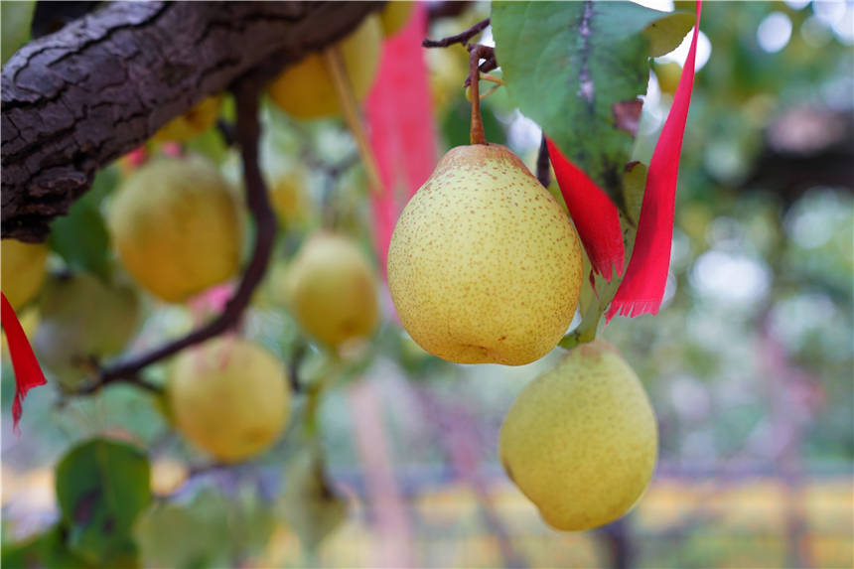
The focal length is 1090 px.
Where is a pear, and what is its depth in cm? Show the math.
Pixel: (485, 261)
Endpoints: (469, 146), (498, 362)
Span in pixels = sqrt((498 - 469)^2 + (362 - 146)^2) = 218 px
Actual span ≈ 8.2 cm
Depth = focal length * actual span / span in pixels = 1090 * 8.2 / 218 = 41.0 cm
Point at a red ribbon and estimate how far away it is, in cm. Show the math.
Pixel: (590, 214)
Endpoints: (547, 137), (620, 274)
Span in pixels = sqrt((620 - 547)^2 + (274 - 137)^2) = 155 px
Actual span ≈ 6.0 cm
Depth = focal length * actual span / span in pixels = 1090 * 6.0 / 155 = 42.2 cm
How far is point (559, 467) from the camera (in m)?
0.502
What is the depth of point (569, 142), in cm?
36.8
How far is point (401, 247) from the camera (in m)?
0.415
